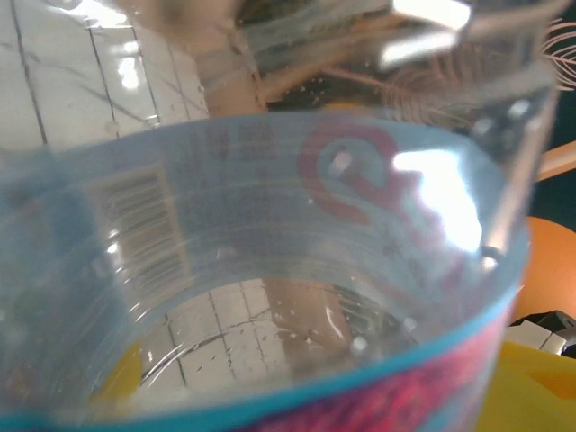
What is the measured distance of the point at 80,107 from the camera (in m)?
0.373

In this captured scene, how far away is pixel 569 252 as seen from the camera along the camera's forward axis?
0.578 m

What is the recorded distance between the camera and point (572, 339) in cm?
19.9

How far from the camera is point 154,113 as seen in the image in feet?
1.687

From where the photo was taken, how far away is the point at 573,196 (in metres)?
0.579

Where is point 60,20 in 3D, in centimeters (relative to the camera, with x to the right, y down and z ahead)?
(-25.2, -22.1, 39.3)

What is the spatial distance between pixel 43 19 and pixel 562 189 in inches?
29.94

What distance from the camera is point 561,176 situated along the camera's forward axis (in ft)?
1.922

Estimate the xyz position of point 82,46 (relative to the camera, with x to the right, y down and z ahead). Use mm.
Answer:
(-239, -201, 413)

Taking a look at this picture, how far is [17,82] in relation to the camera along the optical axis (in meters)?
0.310

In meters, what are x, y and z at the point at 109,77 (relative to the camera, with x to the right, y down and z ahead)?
(-0.221, -0.175, 0.442)

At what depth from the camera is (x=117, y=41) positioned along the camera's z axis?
0.488 m

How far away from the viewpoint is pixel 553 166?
23.23 inches
